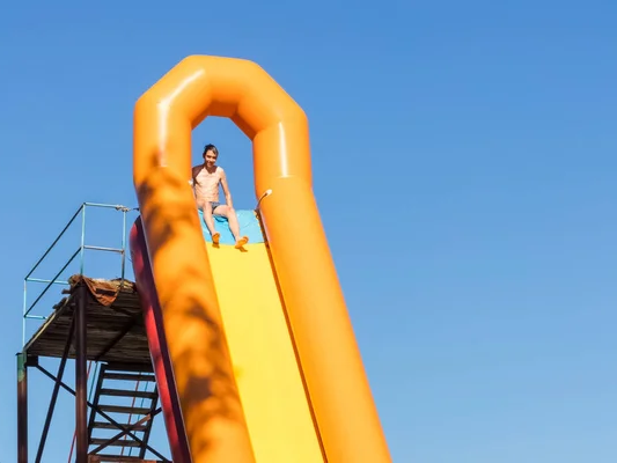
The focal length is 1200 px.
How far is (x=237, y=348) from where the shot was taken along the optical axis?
42.6ft

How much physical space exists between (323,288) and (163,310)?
179 centimetres

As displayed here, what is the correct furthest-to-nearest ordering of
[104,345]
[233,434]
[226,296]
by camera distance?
[104,345] → [226,296] → [233,434]

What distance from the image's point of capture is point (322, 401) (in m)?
12.5

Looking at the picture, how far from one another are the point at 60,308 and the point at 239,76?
3.76m

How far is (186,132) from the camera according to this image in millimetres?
14356

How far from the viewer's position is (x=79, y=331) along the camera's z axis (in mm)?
14633

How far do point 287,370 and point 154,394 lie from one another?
4731mm

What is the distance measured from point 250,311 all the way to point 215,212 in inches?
70.3

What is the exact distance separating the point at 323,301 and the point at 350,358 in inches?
29.1

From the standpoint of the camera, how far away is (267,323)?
44.0ft

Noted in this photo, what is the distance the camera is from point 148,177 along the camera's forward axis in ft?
45.1

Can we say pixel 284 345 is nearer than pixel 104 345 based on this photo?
Yes

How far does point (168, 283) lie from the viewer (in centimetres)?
1268

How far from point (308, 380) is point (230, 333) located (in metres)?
1.03

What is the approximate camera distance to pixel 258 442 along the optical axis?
12.2 metres

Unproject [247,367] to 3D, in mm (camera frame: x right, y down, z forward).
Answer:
(-656, 1455, 12857)

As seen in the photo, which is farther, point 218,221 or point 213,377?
point 218,221

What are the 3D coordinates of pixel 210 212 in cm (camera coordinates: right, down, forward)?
(-119, -23, 1453)

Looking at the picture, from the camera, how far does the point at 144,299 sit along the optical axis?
44.2ft

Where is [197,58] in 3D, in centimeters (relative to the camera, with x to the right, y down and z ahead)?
(-138, -215, 1495)

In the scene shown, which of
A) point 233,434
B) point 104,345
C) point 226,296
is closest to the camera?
point 233,434
